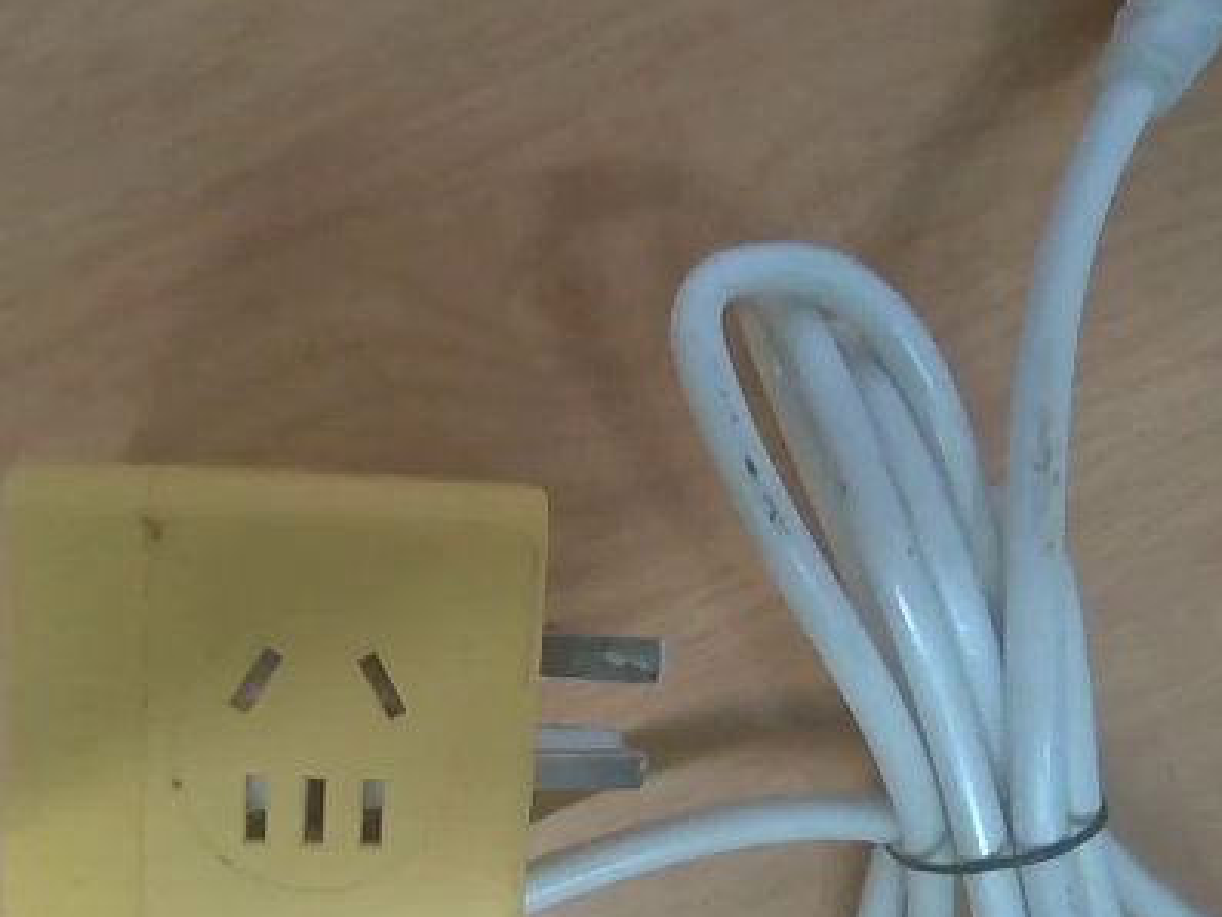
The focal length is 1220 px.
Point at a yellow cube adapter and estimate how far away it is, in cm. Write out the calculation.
Pixel: (278, 672)
Edges: (9, 722), (532, 740)
Size in the image = sqrt((532 - 9)^2 + (740 - 722)^2) = 523 px
Real size: about 5.6 cm
Distance = focal length * real size / size in the image = 1220 * 5.6 / 523 = 13.1 cm
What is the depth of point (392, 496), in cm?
13.0
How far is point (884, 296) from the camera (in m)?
0.16
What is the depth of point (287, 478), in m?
0.13
